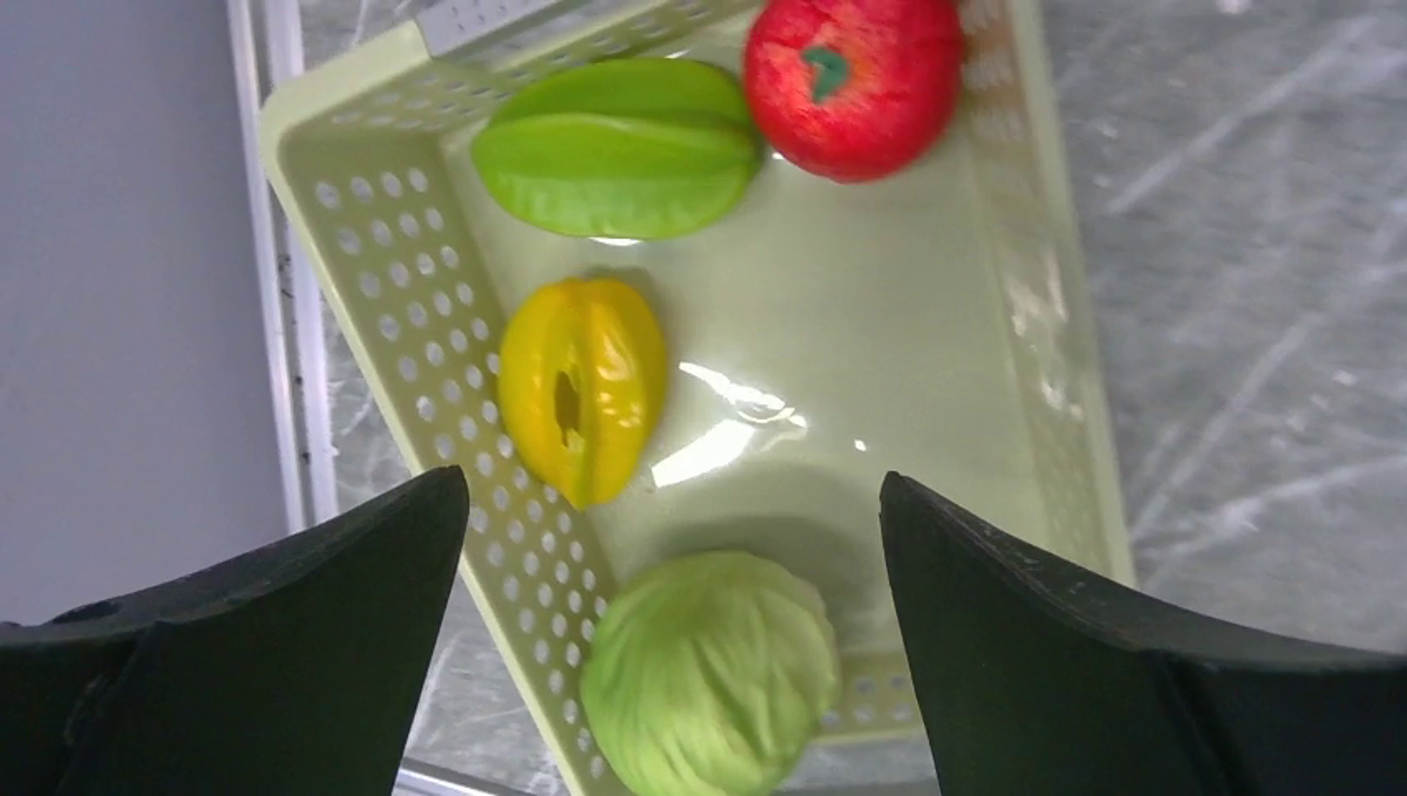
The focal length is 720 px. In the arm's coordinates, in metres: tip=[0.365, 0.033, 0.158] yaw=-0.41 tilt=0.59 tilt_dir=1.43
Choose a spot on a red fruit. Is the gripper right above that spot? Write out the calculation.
Red fruit: at (851, 62)
Spot straight below the gripper: (752, 335)
Offset right in the picture ≈ 0.031 m
Offset up in the picture ≈ 0.090 m
Picture right, in the arm's axes = (cos(yaw), sin(yaw)) = (cos(-0.41), sin(-0.41)) = (0.917, -0.399)
Picture up, in the arm's axes = (-sin(yaw), cos(yaw)) = (0.399, 0.917)
Move = offset right × picture right + offset up × picture up = 0.031 × (0.917, -0.399) + 0.090 × (0.399, 0.917) = (0.064, 0.070) m
Target = tip + move = (0.365, 0.033) + (0.064, 0.070) = (0.429, 0.103) m
Distance to move = √(0.064² + 0.070²) = 0.095 m
Lined up (within 0.02 m)? 0.095 ≥ 0.02, so no
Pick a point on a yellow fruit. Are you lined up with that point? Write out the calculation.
Yellow fruit: at (583, 373)
Spot straight below the gripper: (752, 335)
Offset right in the picture ≈ -0.054 m
Offset up in the picture ≈ -0.006 m
Picture right, in the arm's axes = (cos(yaw), sin(yaw)) = (cos(-0.41), sin(-0.41)) = (0.917, -0.399)
Picture up, in the arm's axes = (-sin(yaw), cos(yaw)) = (0.399, 0.917)
Move = offset right × picture right + offset up × picture up = -0.054 × (0.917, -0.399) + (-0.006) × (0.399, 0.917) = (-0.052, 0.016) m
Target = tip + move = (0.365, 0.033) + (-0.052, 0.016) = (0.313, 0.049) m
Distance to move = √((-0.052)² + 0.016²) = 0.054 m
Lined up (within 0.02 m)? 0.054 ≥ 0.02, so no
